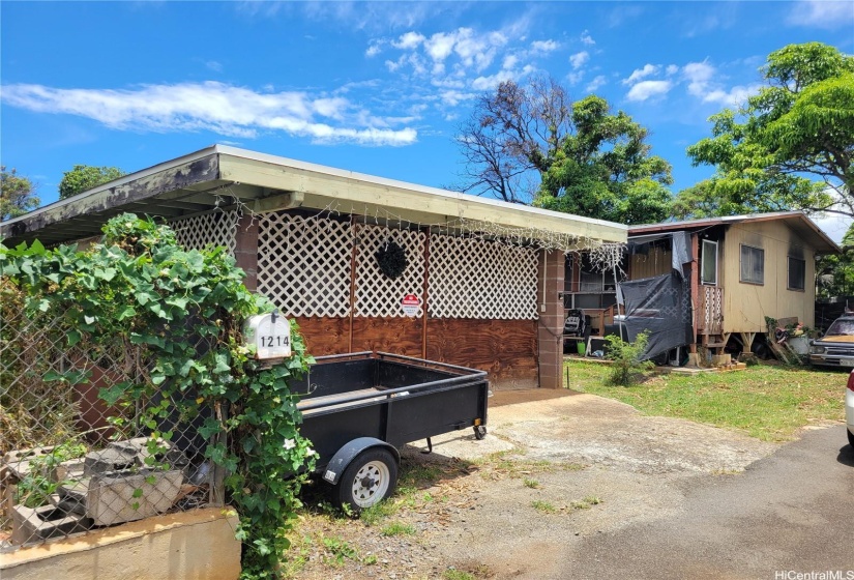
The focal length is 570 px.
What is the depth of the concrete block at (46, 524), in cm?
270.5
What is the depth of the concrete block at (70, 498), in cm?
284.0
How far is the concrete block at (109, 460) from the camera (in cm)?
290.6
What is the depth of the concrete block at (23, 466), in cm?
280.9
